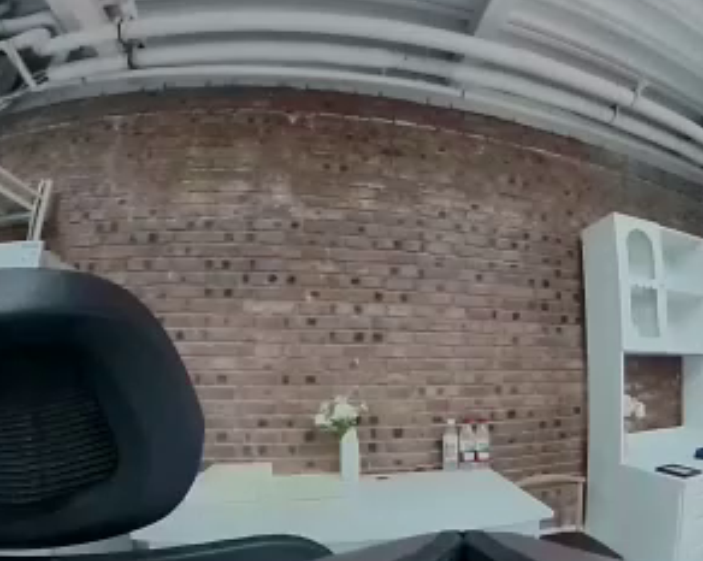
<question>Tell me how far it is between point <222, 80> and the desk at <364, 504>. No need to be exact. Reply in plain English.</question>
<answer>About 2.0m.</answer>
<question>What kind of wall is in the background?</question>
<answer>A brick wall</answer>
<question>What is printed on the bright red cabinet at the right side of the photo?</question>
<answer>The cabinet at the right is white, not red.</answer>
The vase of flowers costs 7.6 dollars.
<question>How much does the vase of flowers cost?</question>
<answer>7.6 dollars</answer>
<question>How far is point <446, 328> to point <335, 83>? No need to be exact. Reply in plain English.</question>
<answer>Approximately 1.3m.</answer>
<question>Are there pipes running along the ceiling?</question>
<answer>Yes, pale pipes run along the ceiling.</answer>
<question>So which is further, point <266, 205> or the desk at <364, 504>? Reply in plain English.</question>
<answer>Farther: point <266, 205></answer>
